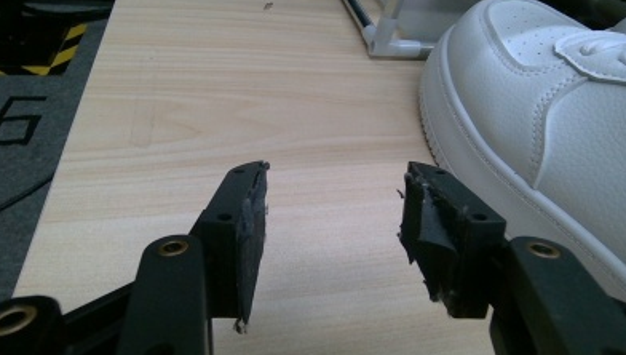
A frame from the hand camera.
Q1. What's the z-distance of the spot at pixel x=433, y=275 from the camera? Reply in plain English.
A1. About 85 mm from the camera.

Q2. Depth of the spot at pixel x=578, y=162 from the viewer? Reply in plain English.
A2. Depth: 126 mm.

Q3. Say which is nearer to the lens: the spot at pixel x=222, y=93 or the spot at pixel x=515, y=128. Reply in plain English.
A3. It looks like the spot at pixel x=515, y=128 is nearer.

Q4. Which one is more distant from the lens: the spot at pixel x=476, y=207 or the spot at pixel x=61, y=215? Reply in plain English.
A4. The spot at pixel x=61, y=215 is farther.

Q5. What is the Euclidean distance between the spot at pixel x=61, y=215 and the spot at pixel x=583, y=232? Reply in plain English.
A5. Estimated: 196 mm.

